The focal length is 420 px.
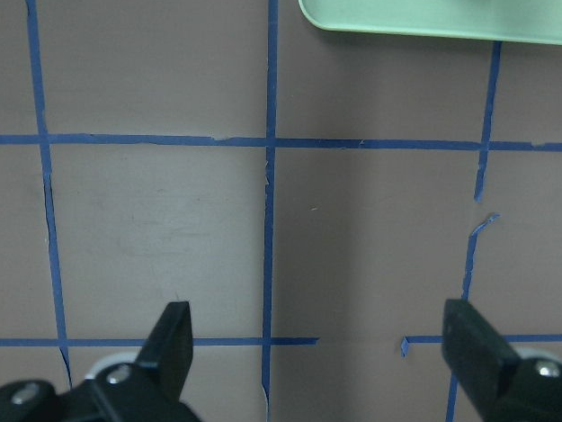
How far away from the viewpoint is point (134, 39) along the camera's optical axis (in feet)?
1.37

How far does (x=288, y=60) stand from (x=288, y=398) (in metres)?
0.40

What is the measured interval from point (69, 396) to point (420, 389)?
20.23 inches

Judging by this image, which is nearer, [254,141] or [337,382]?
[254,141]

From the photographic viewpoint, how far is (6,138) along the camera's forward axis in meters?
0.43

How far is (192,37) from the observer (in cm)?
42.0

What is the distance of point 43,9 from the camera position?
1.340ft

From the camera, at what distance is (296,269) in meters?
0.48

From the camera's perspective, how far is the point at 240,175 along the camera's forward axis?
45.3cm

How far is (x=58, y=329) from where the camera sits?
48.6 centimetres

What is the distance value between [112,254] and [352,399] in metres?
0.34

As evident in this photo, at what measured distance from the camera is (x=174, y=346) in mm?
124

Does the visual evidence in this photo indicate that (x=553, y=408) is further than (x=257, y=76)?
No

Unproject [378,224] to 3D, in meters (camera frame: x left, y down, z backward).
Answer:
(-0.110, 0.015, -0.475)

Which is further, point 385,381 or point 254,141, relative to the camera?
point 385,381

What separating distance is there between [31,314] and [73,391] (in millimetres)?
449

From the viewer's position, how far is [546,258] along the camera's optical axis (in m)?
0.49

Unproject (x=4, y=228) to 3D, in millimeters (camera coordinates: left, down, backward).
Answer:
(297, 19, -456)

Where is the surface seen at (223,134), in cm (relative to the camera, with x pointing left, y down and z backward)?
(6.0, -8.0, -44.2)

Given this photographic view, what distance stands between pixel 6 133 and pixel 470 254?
0.52 metres

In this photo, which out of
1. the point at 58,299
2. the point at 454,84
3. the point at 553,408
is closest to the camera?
the point at 553,408

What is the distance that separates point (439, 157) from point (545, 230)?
160 mm

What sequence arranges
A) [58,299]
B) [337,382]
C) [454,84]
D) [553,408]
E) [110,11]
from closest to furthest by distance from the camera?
[553,408]
[110,11]
[454,84]
[58,299]
[337,382]
